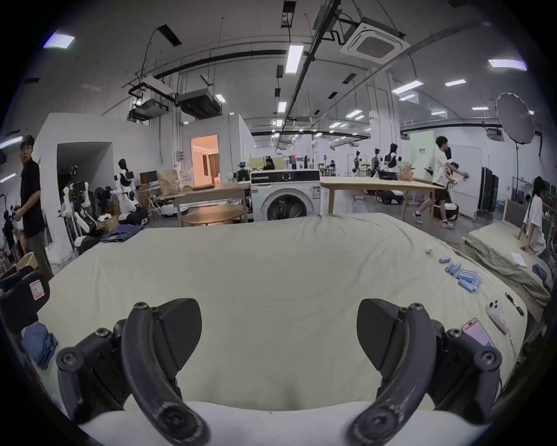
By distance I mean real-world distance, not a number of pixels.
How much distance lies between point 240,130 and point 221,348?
682.2 cm

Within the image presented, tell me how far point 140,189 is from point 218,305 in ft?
17.290

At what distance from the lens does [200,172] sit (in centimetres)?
615.8

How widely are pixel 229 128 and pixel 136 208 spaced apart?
171.80 inches

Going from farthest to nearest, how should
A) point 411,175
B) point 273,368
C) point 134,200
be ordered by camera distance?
point 134,200 → point 411,175 → point 273,368

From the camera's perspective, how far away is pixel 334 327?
27.8cm

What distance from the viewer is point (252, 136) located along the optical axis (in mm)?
7541

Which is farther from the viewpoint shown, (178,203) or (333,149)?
(333,149)

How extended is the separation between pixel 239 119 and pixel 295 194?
18.552ft

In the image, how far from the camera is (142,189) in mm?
3707

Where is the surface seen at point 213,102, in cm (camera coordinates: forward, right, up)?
(439.3, -221.6, 412.1)

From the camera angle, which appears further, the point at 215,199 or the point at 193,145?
the point at 193,145

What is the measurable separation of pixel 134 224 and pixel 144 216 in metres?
0.308

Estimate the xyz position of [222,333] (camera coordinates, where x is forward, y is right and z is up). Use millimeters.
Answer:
(275, -113, -224)

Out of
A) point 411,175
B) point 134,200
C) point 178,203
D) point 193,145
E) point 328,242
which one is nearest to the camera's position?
point 328,242

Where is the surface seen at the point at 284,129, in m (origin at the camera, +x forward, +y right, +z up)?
(7.393, 0.303, 4.636)

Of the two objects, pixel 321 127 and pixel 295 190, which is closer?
pixel 295 190

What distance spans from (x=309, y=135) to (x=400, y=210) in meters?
5.949

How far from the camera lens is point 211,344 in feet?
0.804

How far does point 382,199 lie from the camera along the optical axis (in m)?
3.576

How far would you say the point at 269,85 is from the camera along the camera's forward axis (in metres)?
6.179

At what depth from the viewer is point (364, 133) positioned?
7.005 m

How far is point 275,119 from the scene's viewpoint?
24.969 ft
